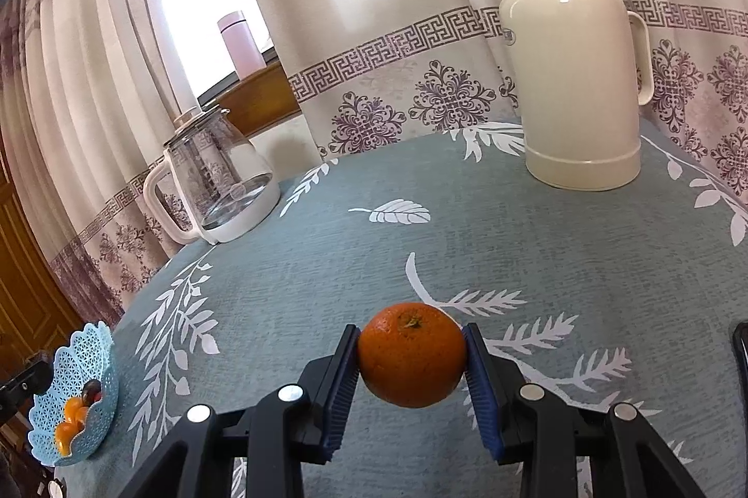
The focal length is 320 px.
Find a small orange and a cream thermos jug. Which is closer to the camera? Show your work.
Small orange: at (409, 349), depth ≈ 9.8 cm
Cream thermos jug: at (573, 39), depth ≈ 18.0 cm
Depths: 9.8 < 18.0
Closer to the camera: small orange
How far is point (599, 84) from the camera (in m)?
0.196
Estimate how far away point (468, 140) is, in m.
0.394
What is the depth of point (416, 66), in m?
0.447
